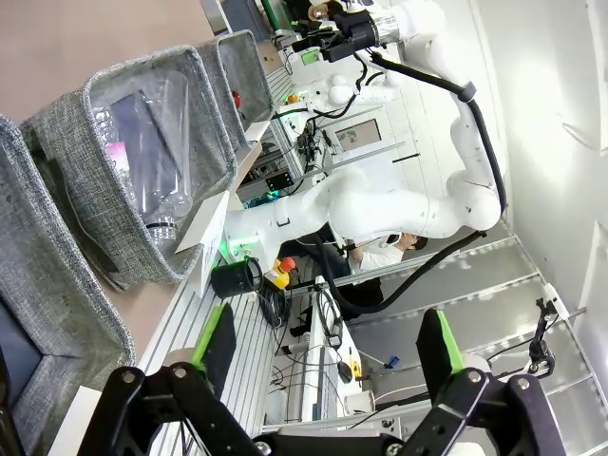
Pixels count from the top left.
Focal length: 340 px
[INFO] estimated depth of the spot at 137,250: 298 mm
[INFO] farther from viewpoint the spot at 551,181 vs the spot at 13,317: the spot at 551,181
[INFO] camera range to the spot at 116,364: 243 mm
